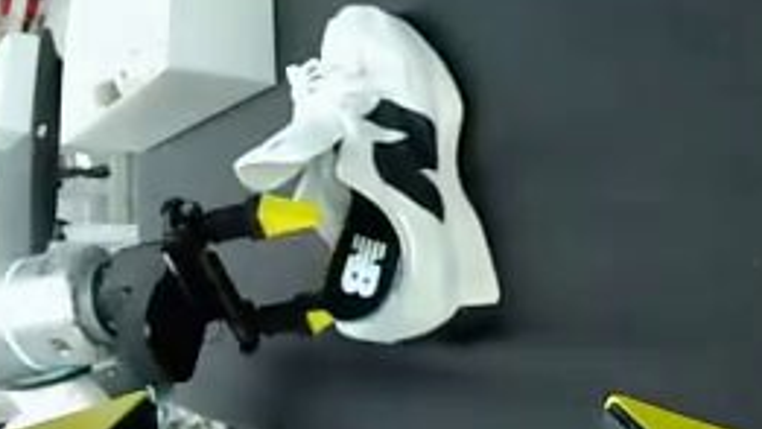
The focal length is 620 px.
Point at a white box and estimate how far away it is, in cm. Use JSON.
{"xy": [167, 33], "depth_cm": 58.9}
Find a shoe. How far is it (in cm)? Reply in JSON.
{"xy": [363, 150], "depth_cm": 43.5}
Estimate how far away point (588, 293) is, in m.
0.416
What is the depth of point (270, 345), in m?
0.677
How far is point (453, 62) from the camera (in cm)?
51.4
